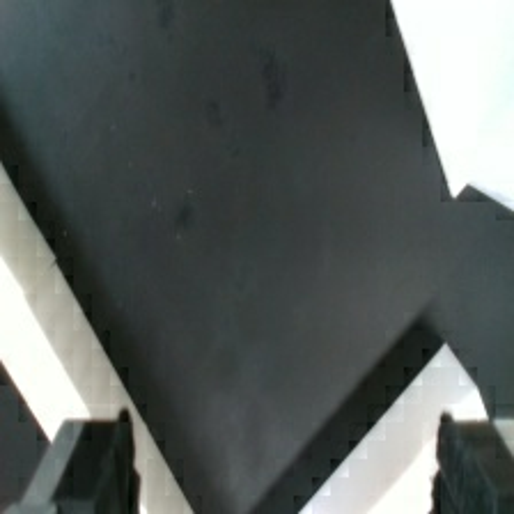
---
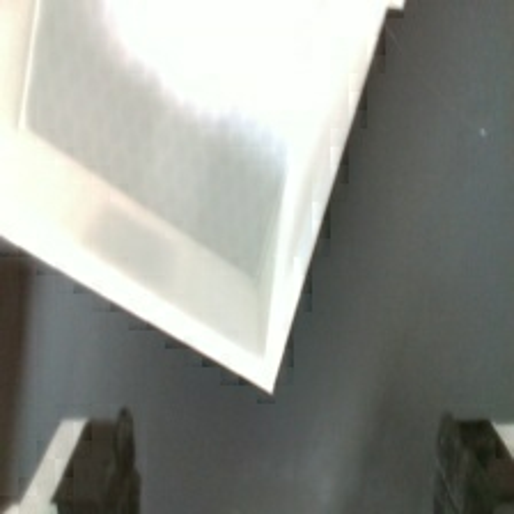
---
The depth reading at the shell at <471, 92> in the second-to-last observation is 18.3 cm.
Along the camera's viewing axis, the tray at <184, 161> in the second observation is 14.6 cm out.
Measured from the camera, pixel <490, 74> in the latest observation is 15.0 cm away.
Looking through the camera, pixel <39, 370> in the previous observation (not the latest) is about 16.4 cm away.
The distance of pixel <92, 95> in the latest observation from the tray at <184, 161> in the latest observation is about 3.6 cm.
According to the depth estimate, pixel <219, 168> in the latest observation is 14.8 cm from the camera.
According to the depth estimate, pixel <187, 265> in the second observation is 14.0 cm from the camera.
